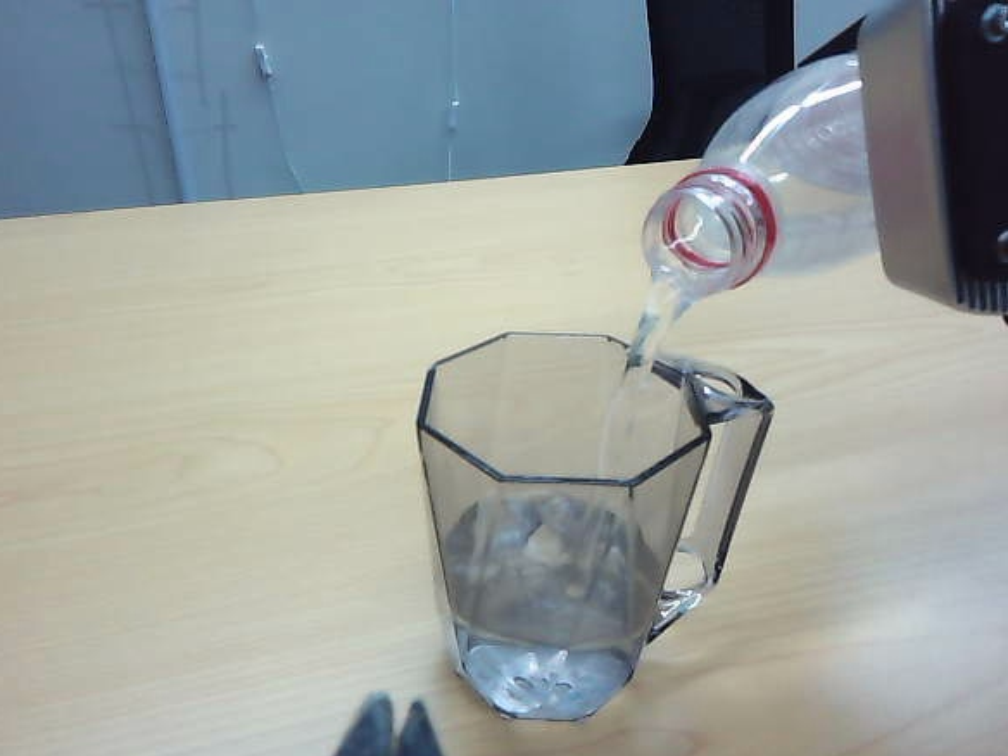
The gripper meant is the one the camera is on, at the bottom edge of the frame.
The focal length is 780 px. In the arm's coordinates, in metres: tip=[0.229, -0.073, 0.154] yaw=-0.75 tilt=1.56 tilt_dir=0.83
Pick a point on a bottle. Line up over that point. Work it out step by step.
Bottle: pixel (775, 199)
Where the gripper would land: below the image
Gap right in the image: about 0.085 m
Gap up in the image: about 0.141 m
Image right, in the arm's axes = (cos(yaw), sin(yaw)) = (cos(-0.75), sin(-0.75)) = (0.732, -0.682)
Image up, in the arm's axes = (-sin(yaw), cos(yaw)) = (0.682, 0.732)
Move = gap right * image right + gap up * image up = 0.085 * (0.732, -0.682) + 0.141 * (0.682, 0.732) = (0.158, 0.045) m
New position = tip + move = (0.229, -0.073) + (0.158, 0.045) = (0.387, -0.028) m
Length of the move = sqrt(0.158^2 + 0.045^2) = 0.164 m
Already lined up (within 0.02 m)? 0.164 >= 0.02, so no
